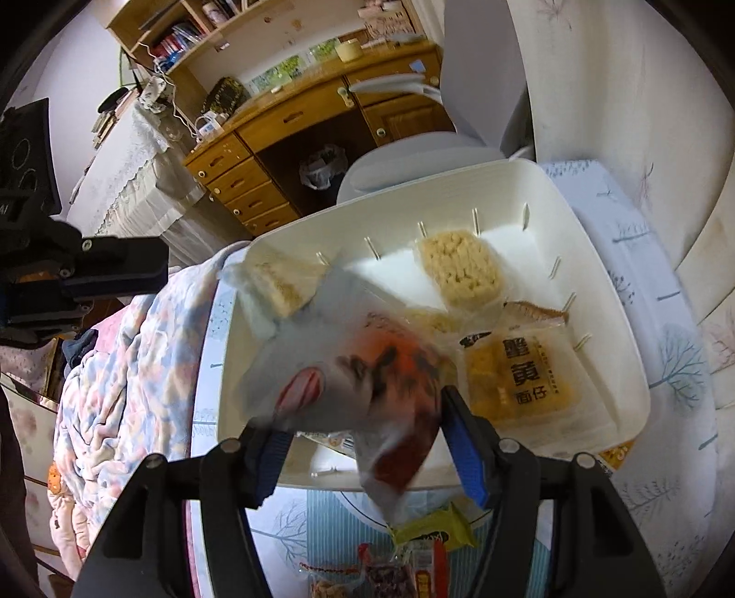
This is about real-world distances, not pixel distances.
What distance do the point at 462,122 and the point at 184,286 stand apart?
94.7 centimetres

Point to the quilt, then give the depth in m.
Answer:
(133, 359), 0.690 m

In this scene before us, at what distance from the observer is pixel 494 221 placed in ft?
0.90

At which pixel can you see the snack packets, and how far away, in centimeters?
[519, 377], 15.3 centimeters

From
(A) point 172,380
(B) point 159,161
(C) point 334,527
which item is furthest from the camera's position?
(B) point 159,161

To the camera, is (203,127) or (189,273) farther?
(203,127)

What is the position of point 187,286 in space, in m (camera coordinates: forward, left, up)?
(0.720, 0.550, 0.092)

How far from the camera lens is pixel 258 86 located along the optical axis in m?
1.05

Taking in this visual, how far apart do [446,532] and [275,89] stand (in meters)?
1.39

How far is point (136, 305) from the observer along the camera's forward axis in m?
0.80

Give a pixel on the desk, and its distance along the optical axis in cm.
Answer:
(294, 124), 88.5 cm

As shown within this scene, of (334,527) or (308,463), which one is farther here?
(308,463)

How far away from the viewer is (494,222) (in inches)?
10.80

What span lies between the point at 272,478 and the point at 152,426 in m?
0.75

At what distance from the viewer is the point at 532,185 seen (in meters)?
0.21

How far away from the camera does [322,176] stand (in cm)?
131.4

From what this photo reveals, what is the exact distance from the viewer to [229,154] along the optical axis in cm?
97.0

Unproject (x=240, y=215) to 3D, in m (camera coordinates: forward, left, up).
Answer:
(1.296, 0.678, 0.528)

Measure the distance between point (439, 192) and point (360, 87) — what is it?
0.68 m

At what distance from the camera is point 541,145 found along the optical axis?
31.8 centimetres
